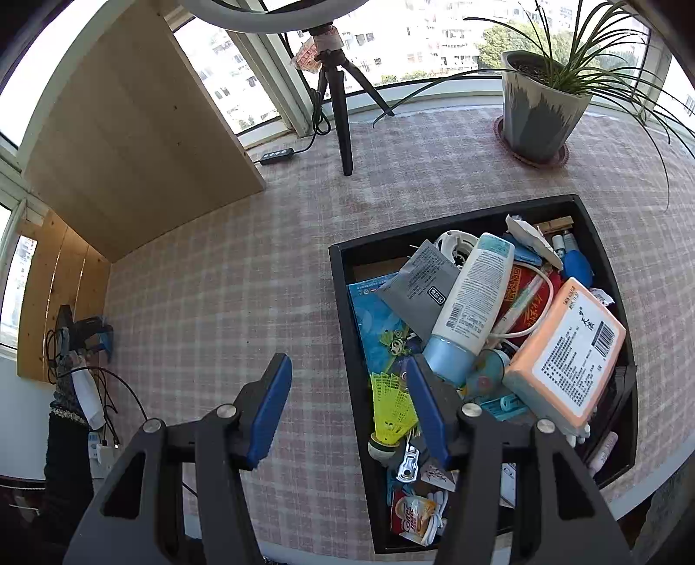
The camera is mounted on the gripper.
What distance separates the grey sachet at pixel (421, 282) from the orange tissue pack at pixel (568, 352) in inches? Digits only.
5.8
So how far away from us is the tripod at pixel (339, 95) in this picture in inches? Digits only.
11.1
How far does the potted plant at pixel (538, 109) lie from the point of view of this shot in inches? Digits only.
8.1
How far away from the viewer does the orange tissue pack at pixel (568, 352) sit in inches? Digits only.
6.0
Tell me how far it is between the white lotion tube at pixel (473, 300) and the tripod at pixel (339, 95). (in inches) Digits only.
11.7
